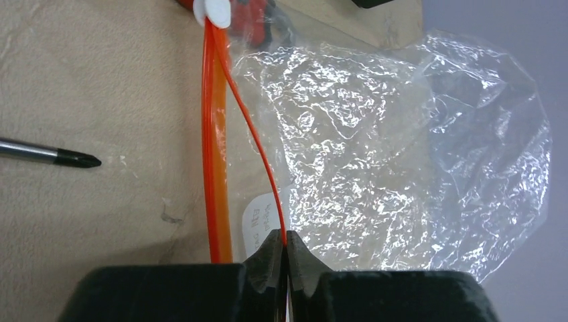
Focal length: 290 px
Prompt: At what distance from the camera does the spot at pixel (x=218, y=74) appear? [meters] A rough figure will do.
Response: Around 0.14 m.

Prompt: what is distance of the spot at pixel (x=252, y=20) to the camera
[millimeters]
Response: It's roughly 177 mm from the lens.

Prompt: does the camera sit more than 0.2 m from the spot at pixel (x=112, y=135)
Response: no

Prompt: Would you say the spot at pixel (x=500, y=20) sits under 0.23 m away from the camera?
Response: no

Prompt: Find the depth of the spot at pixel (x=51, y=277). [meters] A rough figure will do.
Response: Around 0.10 m.

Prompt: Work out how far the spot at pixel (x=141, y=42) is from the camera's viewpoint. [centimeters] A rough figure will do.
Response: 13 cm from the camera.

